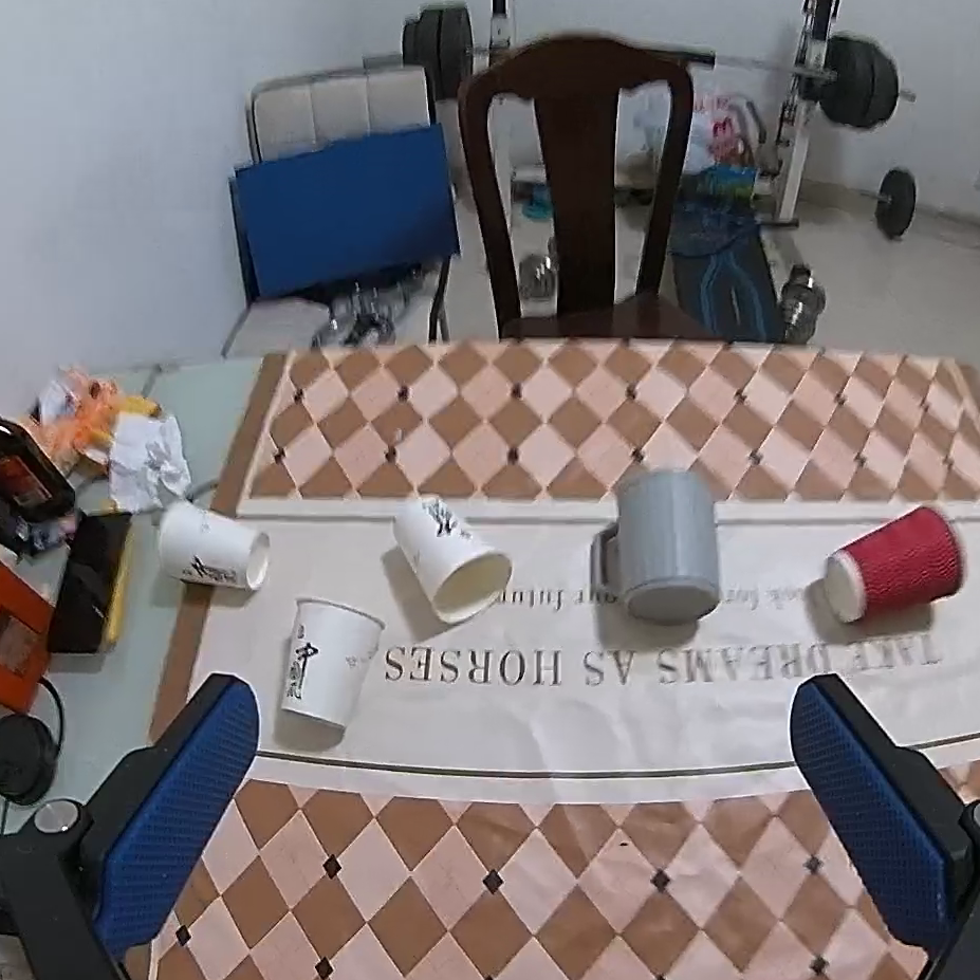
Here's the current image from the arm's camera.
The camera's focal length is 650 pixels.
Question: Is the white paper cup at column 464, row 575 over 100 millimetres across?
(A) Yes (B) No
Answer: (B) No

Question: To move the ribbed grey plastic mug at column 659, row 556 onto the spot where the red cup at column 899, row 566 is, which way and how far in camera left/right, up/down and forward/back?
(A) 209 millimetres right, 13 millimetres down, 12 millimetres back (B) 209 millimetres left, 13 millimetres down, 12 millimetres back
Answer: (A) 209 millimetres right, 13 millimetres down, 12 millimetres back

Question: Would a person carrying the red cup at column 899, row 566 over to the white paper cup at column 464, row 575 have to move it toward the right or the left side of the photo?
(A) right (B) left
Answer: (B) left

